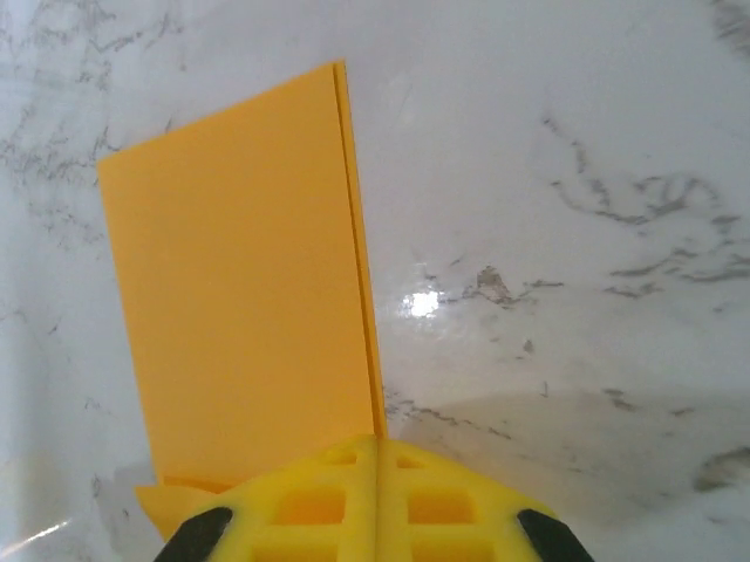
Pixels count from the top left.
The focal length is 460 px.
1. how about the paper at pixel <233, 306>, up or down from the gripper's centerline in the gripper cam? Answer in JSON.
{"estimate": "up"}
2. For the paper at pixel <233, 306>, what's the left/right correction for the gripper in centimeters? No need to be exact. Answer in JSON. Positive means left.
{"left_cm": 4}
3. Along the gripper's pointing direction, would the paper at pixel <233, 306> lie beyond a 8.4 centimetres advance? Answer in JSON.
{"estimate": false}
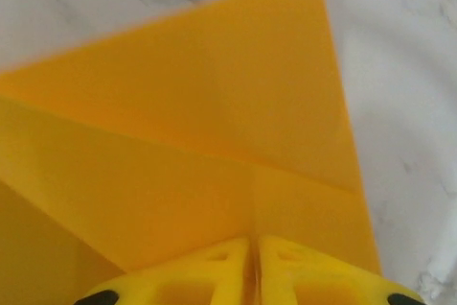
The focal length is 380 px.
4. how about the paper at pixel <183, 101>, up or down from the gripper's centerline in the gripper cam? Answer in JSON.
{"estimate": "up"}
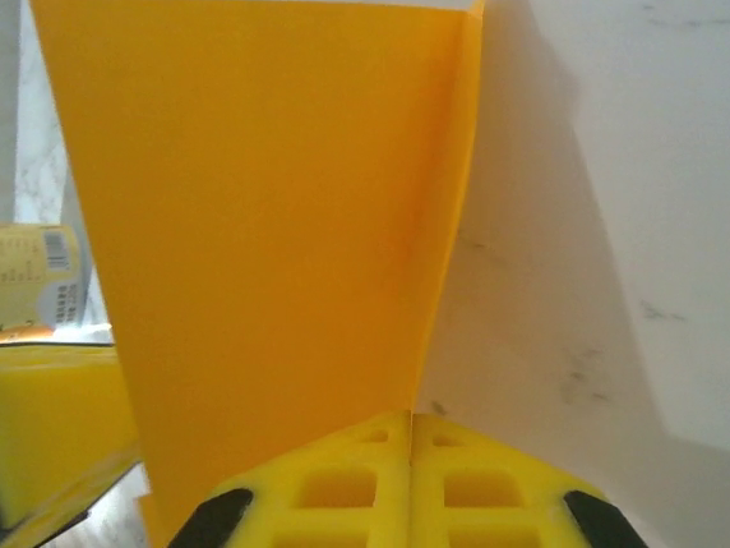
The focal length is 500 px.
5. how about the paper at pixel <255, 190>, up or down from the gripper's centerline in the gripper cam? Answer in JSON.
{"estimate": "up"}
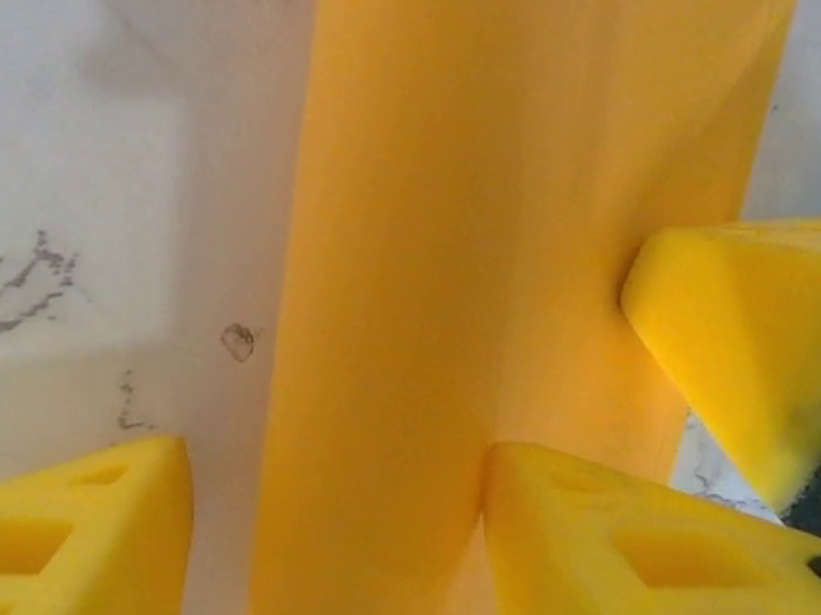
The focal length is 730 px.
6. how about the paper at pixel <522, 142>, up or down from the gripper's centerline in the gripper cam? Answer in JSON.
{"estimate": "up"}
